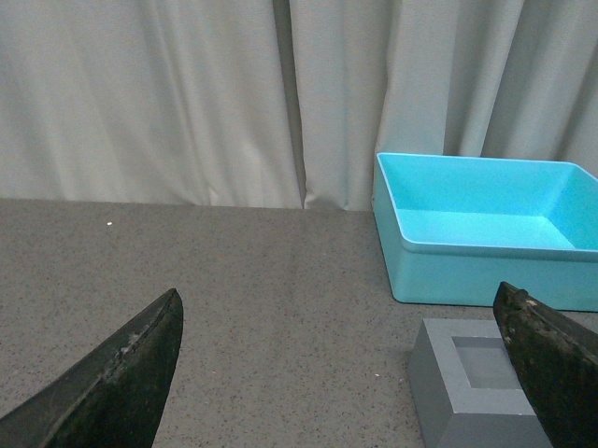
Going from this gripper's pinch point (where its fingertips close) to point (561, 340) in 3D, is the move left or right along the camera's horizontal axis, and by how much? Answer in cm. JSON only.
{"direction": "right", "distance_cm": 4.4}

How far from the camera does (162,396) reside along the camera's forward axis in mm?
86

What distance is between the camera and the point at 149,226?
1.965 feet

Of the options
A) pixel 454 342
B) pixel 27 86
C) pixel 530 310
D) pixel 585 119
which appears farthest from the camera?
pixel 585 119

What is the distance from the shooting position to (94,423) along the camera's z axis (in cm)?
6.3

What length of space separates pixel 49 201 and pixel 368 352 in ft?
1.984

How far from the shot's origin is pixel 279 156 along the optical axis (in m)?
0.596

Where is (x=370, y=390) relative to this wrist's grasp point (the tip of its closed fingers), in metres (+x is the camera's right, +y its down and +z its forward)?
(0.062, 0.142, 0.268)

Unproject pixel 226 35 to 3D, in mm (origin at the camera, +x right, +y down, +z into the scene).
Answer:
(-99, -270, 512)

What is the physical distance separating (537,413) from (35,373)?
17.49 inches

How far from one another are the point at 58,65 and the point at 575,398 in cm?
66.7

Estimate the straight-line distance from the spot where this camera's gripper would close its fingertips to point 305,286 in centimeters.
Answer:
39.5

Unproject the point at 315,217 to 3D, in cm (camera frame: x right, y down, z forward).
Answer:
(2.9, -2.2, 63.3)

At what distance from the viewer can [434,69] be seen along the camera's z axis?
0.513m

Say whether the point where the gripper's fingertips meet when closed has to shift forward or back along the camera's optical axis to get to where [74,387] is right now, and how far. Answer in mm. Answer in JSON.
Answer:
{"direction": "back", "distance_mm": 38}

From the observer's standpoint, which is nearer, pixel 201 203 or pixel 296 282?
pixel 296 282

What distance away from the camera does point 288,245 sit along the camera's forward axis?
56.6 centimetres

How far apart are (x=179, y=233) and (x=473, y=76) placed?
49.9 centimetres

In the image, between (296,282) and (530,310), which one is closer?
(530,310)

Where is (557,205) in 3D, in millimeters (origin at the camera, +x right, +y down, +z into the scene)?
(439, -41, 626)

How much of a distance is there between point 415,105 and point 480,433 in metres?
0.430

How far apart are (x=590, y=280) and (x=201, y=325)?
1.471 feet

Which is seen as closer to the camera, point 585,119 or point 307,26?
point 307,26

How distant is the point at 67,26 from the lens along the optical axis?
0.501 m

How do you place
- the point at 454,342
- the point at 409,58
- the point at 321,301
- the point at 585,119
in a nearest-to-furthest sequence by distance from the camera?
the point at 454,342
the point at 321,301
the point at 409,58
the point at 585,119

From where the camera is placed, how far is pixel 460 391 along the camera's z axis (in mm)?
285

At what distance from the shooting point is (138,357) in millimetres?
75
